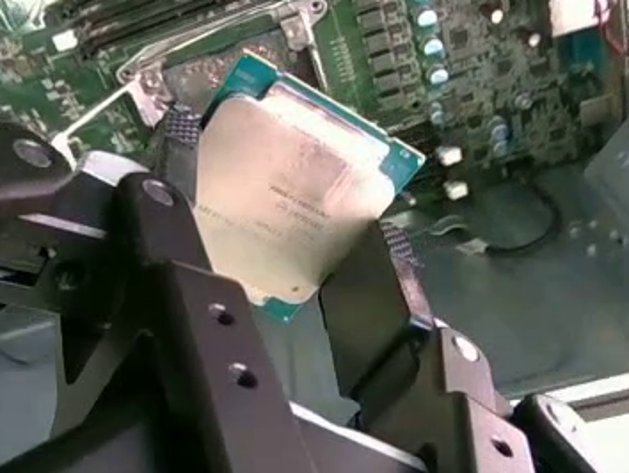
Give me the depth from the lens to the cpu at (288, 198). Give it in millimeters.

147mm

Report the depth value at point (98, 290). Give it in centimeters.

10.4cm

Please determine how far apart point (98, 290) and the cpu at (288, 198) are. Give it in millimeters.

53mm

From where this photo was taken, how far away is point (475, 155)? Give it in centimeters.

37.1cm

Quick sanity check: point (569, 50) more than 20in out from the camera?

no

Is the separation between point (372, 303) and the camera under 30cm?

yes

